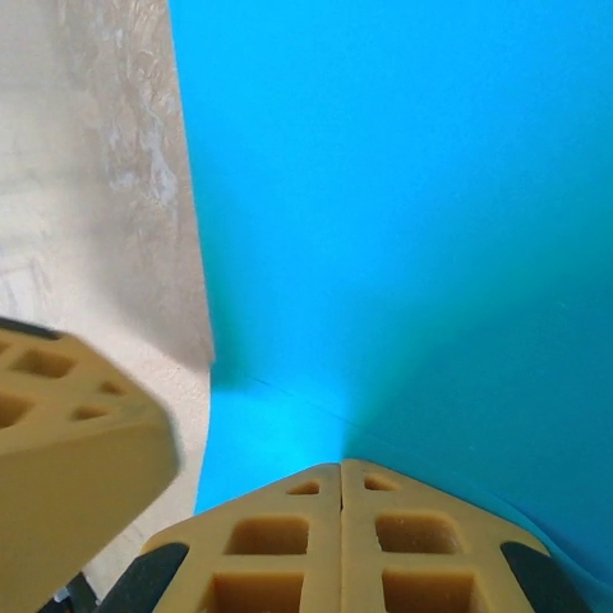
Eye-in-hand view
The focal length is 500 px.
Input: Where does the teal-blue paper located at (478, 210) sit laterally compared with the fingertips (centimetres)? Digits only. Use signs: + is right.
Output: +1.6
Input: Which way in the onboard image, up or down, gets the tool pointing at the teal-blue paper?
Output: up
